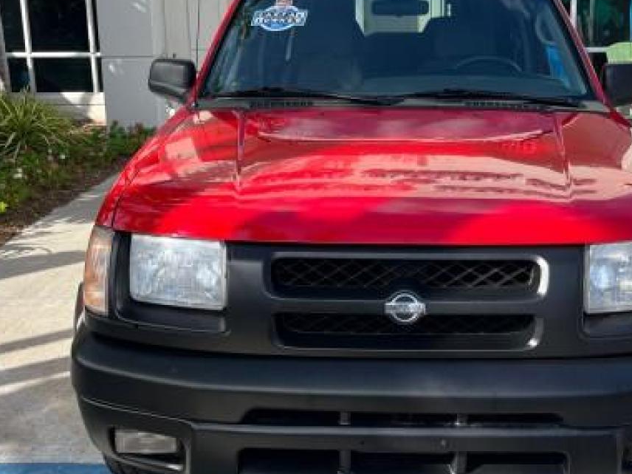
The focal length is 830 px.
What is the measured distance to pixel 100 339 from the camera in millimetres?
2565

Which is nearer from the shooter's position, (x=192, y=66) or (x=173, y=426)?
(x=173, y=426)

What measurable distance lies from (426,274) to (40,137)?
765 cm

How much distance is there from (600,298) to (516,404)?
0.39 metres

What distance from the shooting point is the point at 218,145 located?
288 cm

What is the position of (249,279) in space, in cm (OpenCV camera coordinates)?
(-18, 12, 234)

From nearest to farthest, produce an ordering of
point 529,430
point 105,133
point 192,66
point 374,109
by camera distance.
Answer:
point 529,430 → point 374,109 → point 192,66 → point 105,133

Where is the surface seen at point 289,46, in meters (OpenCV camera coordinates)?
(-0.12, -0.85, 3.71)

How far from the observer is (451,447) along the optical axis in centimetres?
224

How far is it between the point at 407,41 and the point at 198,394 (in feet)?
6.58

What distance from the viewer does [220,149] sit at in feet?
9.31

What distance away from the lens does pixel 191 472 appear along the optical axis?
7.95 ft

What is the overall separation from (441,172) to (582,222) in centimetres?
46

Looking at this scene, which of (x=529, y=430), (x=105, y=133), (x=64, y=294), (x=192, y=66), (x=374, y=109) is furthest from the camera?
(x=105, y=133)

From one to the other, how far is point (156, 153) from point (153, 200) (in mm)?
472

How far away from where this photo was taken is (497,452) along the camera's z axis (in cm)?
224

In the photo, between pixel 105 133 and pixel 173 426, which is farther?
pixel 105 133

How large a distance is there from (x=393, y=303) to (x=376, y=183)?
14.4 inches

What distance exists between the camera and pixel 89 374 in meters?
2.49

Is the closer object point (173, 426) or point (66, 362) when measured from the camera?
point (173, 426)

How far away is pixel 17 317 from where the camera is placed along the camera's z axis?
497 centimetres

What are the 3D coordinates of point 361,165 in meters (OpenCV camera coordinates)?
(0.14, -0.22, 2.56)

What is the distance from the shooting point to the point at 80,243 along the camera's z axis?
251 inches
